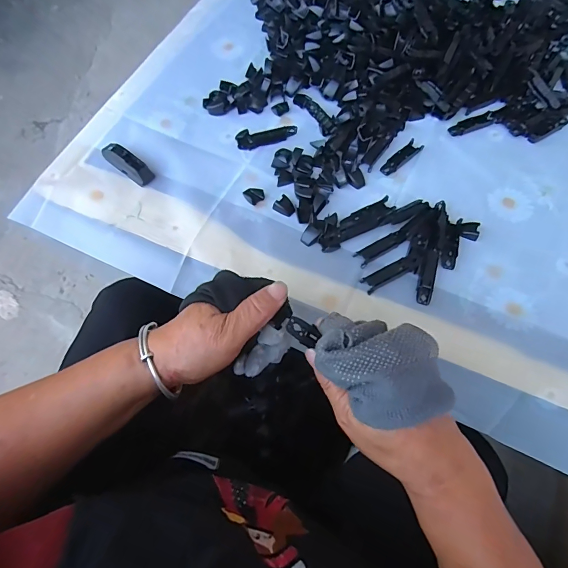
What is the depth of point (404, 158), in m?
0.465
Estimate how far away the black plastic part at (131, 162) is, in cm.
45.3
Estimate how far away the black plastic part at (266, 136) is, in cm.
47.5
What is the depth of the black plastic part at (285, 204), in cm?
43.4
